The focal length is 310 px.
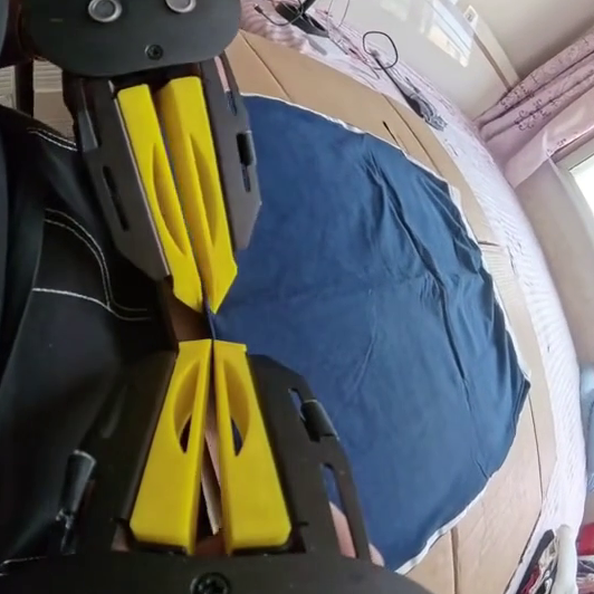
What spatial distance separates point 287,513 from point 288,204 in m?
0.421

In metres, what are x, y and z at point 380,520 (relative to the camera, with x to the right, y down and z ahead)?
(0.119, 0.264, 0.324)

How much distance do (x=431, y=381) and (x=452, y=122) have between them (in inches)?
88.74

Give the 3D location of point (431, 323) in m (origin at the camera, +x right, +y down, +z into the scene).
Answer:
(0.239, 0.039, 0.540)

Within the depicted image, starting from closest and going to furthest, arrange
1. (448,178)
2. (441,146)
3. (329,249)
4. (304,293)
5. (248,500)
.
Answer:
1. (248,500)
2. (304,293)
3. (329,249)
4. (448,178)
5. (441,146)

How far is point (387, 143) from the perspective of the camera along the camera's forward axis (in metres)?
0.779

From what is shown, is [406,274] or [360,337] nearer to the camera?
[360,337]

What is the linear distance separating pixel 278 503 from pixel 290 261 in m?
0.346

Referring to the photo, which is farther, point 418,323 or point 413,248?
point 413,248

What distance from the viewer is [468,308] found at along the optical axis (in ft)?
2.217

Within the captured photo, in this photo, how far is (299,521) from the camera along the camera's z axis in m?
0.056

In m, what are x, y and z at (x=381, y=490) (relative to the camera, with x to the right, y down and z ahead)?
(0.118, 0.231, 0.343)

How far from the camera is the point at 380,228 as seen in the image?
0.558 m

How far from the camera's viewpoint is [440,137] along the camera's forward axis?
5.034ft

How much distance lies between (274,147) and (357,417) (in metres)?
0.412

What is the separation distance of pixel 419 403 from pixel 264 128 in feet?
1.608

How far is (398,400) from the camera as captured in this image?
1.362 ft

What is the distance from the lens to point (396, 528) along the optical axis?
0.335 m

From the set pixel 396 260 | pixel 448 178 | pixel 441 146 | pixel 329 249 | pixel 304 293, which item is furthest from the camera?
pixel 441 146

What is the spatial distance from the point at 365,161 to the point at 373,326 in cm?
39.5

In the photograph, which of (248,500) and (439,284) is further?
(439,284)

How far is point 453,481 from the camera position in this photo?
43.5 cm

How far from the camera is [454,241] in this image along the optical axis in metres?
0.783
